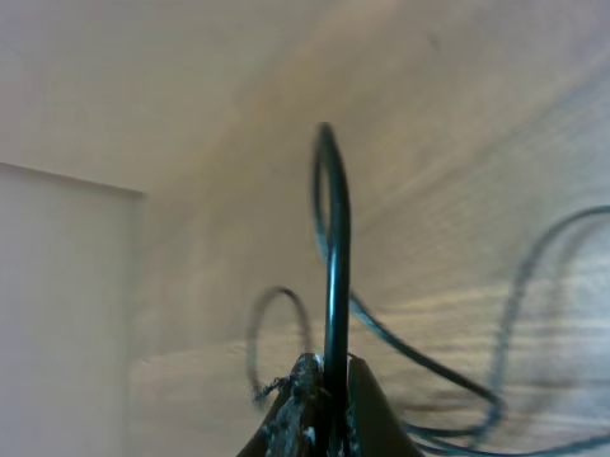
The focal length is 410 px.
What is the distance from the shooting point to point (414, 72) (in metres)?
0.367

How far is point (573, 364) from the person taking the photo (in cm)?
23.2

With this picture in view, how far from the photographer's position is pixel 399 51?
15.21 inches

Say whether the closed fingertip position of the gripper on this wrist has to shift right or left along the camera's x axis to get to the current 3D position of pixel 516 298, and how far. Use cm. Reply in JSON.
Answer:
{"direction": "right", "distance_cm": 13.4}

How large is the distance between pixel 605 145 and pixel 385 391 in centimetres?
24.9

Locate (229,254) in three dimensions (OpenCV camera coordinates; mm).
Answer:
(-109, 38, 619)

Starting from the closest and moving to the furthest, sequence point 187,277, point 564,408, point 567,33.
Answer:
point 564,408 < point 567,33 < point 187,277

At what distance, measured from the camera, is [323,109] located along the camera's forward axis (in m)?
0.475

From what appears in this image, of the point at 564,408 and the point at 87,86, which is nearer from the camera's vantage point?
the point at 564,408

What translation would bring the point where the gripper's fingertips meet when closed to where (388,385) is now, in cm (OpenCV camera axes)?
(6.3, 9.9, 25.1)

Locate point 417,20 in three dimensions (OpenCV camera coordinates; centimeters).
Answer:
(10.5, -19.4, 37.3)

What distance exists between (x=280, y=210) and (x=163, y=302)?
0.416 m

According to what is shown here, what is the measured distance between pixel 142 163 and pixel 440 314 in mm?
731

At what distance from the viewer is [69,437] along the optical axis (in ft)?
2.837

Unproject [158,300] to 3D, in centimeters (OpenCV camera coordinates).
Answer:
(-28.9, 14.2, 84.7)

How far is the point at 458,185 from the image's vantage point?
0.315 meters

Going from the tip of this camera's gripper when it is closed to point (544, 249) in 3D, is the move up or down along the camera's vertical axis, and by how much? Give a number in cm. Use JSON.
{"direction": "up", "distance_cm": 2.1}

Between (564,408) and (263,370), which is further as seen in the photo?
(263,370)

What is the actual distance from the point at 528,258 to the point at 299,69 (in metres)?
0.384

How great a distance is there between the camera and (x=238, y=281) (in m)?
0.586

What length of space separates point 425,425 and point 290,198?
29.2cm

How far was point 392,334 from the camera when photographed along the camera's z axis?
13.77 inches

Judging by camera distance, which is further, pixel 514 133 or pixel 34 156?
pixel 34 156

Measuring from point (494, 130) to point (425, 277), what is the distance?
126mm

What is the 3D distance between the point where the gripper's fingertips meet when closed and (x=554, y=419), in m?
0.218

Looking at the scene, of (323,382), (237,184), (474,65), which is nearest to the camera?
(323,382)

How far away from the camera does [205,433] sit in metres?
0.606
